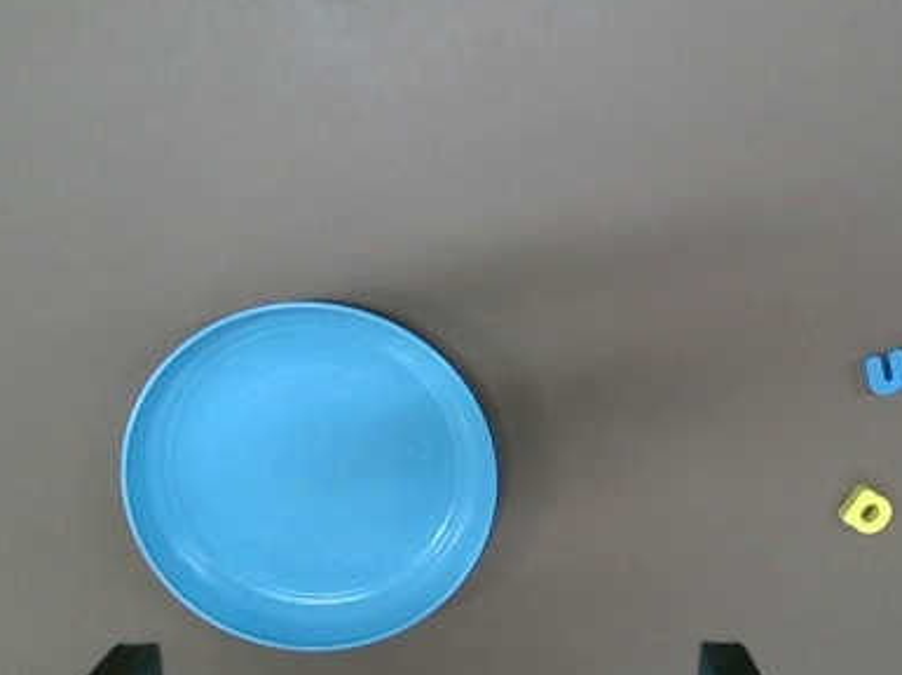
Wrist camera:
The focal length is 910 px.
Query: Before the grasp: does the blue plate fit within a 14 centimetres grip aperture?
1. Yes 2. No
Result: 2. No
